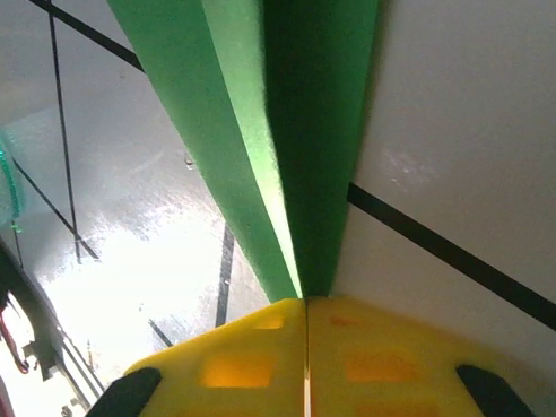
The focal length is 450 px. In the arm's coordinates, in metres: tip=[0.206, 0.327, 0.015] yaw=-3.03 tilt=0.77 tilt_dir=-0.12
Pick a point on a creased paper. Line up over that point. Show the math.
Creased paper: pixel (274, 16)
Going straight down, the gripper lands at: (321, 309)
Gap right in the image ~ -0.003 m
Gap up in the image ~ 0.061 m
Image right, in the arm's axes = (cos(yaw), sin(yaw)) = (cos(-3.03), sin(-3.03)) = (-0.994, -0.111)
Image up, in the arm's axes = (-sin(yaw), cos(yaw)) = (0.111, -0.994)
Move = gap right * image right + gap up * image up = -0.003 * (-0.994, -0.111) + 0.061 * (0.111, -0.994) = (0.010, -0.060) m
Goal = tip + move = (0.206, 0.327) + (0.010, -0.060) = (0.216, 0.267) m
Length of the move = sqrt(0.010**2 + (-0.060)**2) = 0.061 m
Lined up already (within 0.02 m)? 0.061 >= 0.02, so no
